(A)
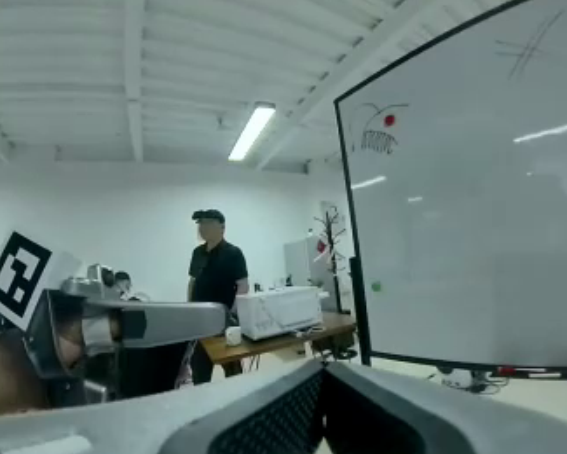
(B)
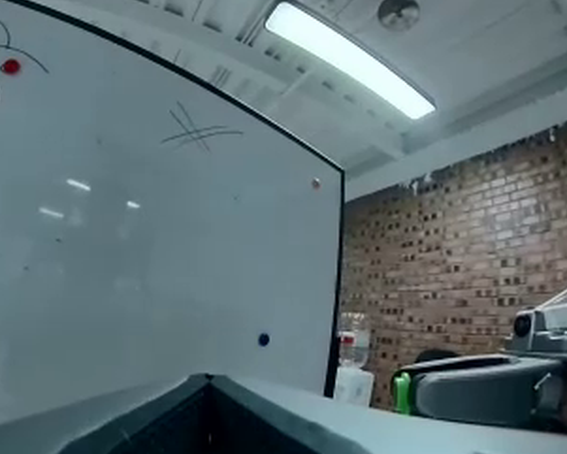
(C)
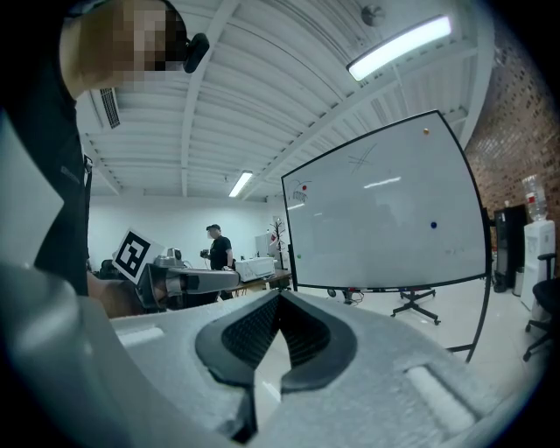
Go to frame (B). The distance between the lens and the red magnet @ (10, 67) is 1.1 ft.
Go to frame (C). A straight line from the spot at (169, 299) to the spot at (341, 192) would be 2.8 ft long.
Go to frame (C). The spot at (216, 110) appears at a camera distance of 4.3 ft.
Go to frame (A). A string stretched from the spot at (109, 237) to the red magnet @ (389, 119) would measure 11.5 ft.
